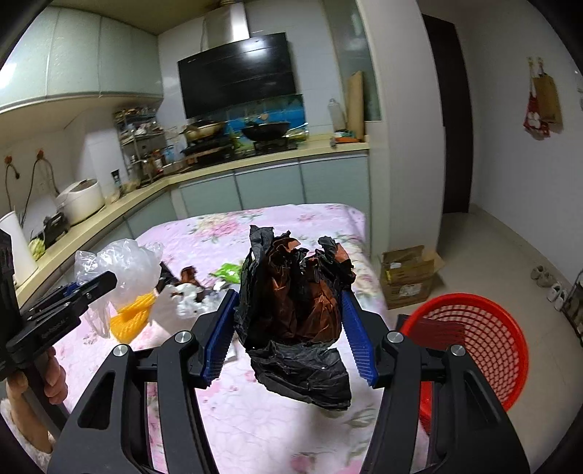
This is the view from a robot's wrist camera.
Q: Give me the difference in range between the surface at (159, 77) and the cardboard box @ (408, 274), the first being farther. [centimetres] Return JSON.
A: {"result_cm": 30.0}
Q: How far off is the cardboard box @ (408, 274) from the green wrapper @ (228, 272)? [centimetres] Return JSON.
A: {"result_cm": 91.1}
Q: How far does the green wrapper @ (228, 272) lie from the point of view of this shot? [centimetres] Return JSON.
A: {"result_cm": 35.5}
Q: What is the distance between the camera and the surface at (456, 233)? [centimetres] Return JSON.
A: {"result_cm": 152.3}
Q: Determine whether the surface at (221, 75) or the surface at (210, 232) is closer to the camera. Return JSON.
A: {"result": "surface at (210, 232)"}
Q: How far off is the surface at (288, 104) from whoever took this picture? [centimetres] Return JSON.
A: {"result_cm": 145.4}
